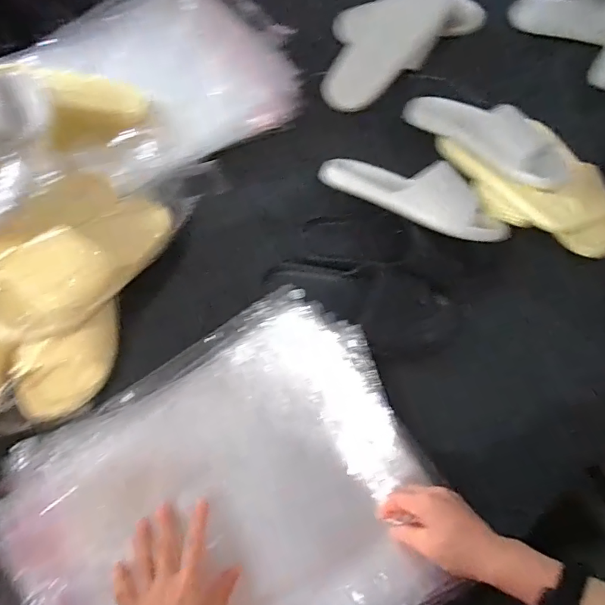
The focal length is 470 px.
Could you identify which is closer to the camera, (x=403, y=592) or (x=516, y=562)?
(x=516, y=562)

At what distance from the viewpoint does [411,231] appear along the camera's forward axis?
623 millimetres

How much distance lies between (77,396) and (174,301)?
0.167 metres

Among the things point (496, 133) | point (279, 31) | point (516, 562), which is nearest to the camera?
point (516, 562)

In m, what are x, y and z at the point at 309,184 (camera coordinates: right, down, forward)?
(0.010, -0.176, 0.675)

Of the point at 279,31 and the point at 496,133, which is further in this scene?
the point at 279,31

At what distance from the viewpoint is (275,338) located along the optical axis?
0.565m

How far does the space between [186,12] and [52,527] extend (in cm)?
75.5

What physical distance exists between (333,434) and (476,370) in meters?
0.217

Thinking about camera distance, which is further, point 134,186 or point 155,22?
point 155,22

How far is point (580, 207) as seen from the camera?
2.085 ft

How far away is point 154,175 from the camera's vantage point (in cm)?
67.2

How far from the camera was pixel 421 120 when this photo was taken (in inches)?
28.52

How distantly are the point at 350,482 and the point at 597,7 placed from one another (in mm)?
968

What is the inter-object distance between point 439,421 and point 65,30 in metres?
0.826

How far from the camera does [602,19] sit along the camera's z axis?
2.727ft

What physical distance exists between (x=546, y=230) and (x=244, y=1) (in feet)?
1.992

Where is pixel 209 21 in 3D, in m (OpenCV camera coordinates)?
(-0.155, -0.470, 0.737)

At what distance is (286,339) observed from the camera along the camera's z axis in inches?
22.23

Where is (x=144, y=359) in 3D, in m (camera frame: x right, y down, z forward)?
(-0.205, 0.071, 0.626)

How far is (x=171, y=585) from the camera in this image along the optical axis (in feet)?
1.520

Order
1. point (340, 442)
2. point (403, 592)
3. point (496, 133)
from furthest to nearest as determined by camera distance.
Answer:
point (496, 133)
point (340, 442)
point (403, 592)

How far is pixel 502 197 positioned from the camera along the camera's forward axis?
634 millimetres
